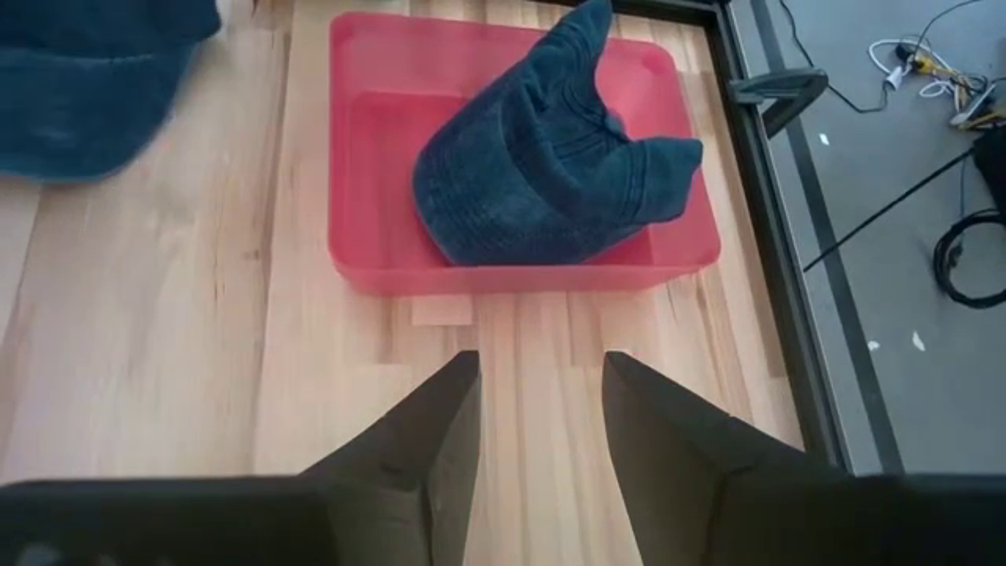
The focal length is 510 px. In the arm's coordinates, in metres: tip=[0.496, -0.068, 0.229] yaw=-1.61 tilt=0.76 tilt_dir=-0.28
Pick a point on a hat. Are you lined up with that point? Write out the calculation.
Hat: at (539, 187)
Spot straight below the gripper: (436, 446)
Gap right in the image ~ 0.045 m
Gap up in the image ~ 0.142 m
Image right, in the arm's axes = (cos(yaw), sin(yaw)) = (cos(-1.61), sin(-1.61)) = (-0.039, -0.999)
Image up, in the arm's axes = (-sin(yaw), cos(yaw)) = (0.999, -0.039)
Move = gap right * image right + gap up * image up = 0.045 * (-0.039, -0.999) + 0.142 * (0.999, -0.039) = (0.140, -0.050) m
New position = tip + move = (0.496, -0.068) + (0.140, -0.050) = (0.636, -0.118) m
Distance to move = sqrt(0.140**2 + (-0.050)**2) = 0.149 m
Lined up (within 0.02 m)? 0.149 >= 0.02, so no
